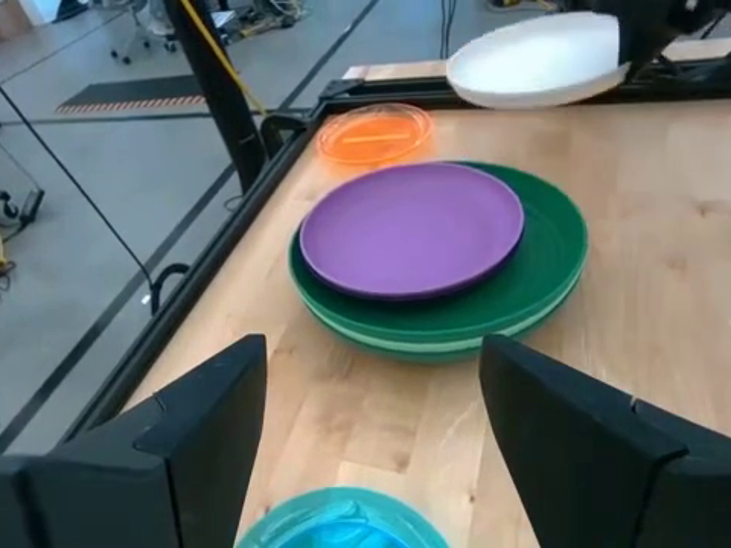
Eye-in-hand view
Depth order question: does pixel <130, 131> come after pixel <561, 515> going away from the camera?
yes
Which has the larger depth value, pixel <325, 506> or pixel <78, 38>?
pixel <78, 38>
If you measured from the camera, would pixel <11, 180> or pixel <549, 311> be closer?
pixel <549, 311>
